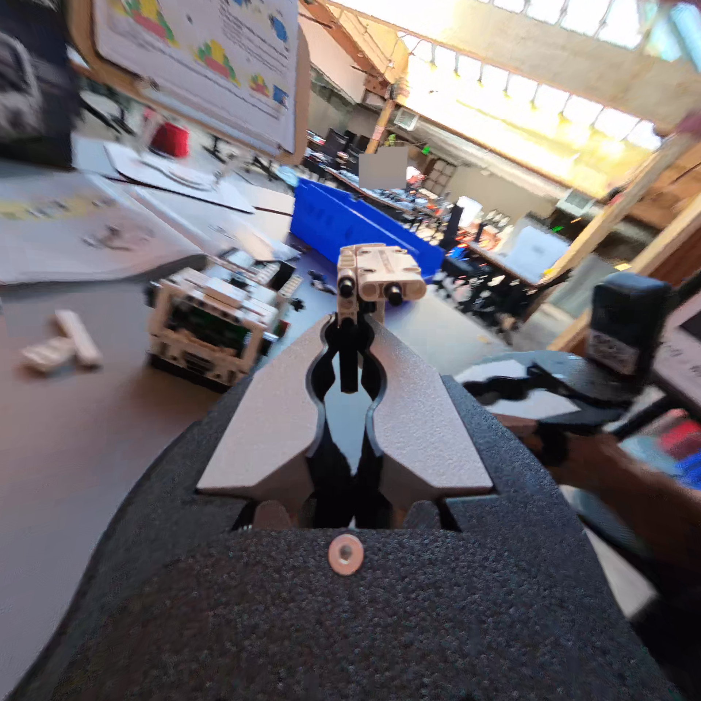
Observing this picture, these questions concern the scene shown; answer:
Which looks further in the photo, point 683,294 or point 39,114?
point 683,294

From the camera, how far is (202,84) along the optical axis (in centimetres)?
43.0

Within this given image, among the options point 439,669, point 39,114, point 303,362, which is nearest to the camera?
point 439,669

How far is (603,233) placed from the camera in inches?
165.15

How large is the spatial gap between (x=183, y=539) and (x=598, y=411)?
0.893ft

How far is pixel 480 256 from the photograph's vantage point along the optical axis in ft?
9.616

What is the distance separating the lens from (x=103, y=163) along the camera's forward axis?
0.454 metres

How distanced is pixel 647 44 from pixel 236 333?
6.258 m

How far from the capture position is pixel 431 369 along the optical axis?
0.100 metres

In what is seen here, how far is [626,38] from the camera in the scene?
12.333 ft

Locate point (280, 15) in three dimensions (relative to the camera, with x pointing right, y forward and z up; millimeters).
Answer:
(-117, 496, 565)

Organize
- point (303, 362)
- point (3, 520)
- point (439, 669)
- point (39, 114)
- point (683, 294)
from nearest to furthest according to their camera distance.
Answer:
point (439, 669)
point (303, 362)
point (3, 520)
point (39, 114)
point (683, 294)

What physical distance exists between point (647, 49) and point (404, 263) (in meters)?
6.140

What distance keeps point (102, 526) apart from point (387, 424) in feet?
0.500

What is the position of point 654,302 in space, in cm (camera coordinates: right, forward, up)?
(20.5, 19.9, 3.2)

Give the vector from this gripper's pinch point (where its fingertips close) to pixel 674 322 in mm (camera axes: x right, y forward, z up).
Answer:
(556, 351, 34)

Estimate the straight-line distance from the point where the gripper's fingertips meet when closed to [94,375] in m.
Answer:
0.174

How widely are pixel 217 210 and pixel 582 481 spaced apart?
0.628m

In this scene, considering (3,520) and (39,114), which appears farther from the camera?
(39,114)

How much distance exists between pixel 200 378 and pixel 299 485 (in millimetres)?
181

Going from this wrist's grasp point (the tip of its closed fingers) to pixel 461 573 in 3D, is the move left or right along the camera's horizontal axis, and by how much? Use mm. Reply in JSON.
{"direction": "right", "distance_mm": 18}

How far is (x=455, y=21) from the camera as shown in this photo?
4.358 m

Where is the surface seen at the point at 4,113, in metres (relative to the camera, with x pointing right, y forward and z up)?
(-0.377, 0.321, 0.258)

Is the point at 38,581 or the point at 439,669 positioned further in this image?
the point at 38,581

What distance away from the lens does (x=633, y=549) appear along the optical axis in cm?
31.6

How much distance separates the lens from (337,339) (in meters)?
0.122

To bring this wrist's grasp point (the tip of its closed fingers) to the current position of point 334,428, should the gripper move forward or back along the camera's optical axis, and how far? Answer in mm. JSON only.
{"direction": "forward", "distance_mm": 96}
